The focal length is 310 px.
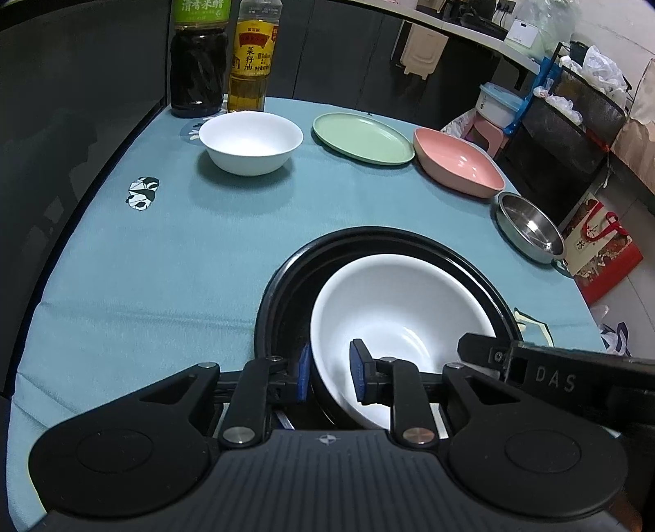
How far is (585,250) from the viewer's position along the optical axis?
0.756 m

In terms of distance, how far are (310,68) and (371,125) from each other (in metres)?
1.123

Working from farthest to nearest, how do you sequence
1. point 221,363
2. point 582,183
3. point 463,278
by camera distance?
1. point 582,183
2. point 463,278
3. point 221,363

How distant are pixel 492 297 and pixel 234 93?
0.378 m

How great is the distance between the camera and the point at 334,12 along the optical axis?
100.6 centimetres

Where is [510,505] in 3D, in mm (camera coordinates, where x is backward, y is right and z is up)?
(-35, 32, -40)

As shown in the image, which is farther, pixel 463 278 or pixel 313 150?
pixel 313 150

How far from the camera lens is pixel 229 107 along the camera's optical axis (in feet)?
1.177

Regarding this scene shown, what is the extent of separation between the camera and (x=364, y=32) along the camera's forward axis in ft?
3.593

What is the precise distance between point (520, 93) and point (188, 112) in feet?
5.023

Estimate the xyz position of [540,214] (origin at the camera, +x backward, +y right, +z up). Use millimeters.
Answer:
(-361, 310, 87)

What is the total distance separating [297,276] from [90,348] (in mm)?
144

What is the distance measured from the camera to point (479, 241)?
30.9 cm

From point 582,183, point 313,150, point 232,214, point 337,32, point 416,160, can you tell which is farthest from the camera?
point 337,32

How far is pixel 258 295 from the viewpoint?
0.206 meters

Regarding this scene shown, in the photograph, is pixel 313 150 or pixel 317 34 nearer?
pixel 313 150

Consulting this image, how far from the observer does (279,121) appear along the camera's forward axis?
29.9 cm

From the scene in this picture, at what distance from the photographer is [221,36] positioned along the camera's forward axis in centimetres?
28.4

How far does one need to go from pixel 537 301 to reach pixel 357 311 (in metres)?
0.227

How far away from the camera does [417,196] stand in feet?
1.088

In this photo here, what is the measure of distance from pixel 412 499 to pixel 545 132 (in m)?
1.026

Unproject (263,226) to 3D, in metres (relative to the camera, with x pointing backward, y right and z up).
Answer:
(-0.248, -0.053, 0.039)

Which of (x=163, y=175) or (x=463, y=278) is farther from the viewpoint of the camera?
(x=163, y=175)
